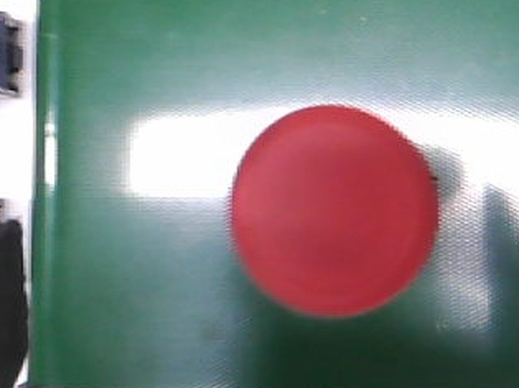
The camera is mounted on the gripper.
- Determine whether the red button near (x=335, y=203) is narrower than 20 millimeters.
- no
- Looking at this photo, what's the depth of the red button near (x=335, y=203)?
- 138 millimeters
